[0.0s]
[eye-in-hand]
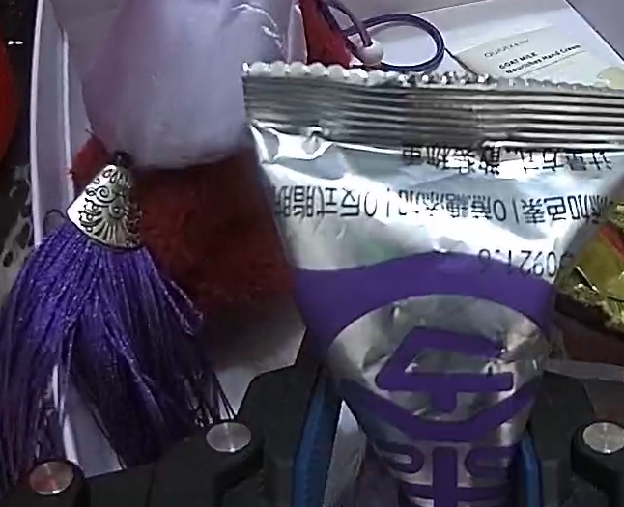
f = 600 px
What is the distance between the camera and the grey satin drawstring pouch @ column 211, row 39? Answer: about 10.9 cm
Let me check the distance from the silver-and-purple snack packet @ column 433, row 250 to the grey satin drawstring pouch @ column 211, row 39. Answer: about 6.2 cm
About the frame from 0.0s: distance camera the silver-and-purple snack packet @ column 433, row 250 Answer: about 8.0 cm
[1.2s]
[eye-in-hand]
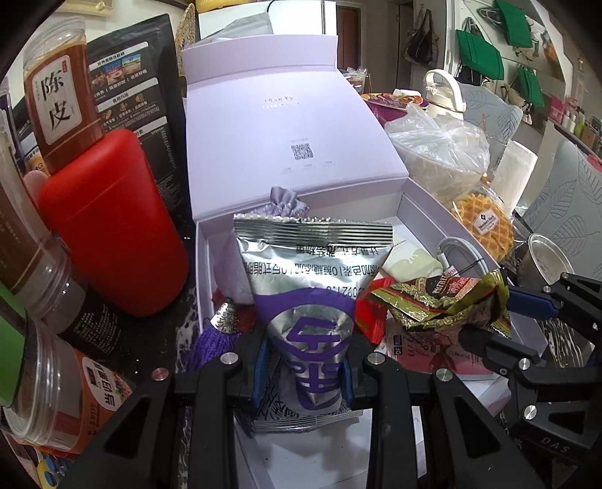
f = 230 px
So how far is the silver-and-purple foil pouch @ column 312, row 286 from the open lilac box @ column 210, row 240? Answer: about 14.4 cm
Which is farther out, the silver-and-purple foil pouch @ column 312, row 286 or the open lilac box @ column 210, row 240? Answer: the open lilac box
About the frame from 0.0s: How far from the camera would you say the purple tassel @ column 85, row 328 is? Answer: about 10.7 cm
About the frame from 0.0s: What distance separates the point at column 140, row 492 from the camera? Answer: about 8.0 cm
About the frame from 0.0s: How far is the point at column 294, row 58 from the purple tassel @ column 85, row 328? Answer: about 6.8 cm
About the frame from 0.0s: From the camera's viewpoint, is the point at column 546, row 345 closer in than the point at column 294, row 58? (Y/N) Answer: Y
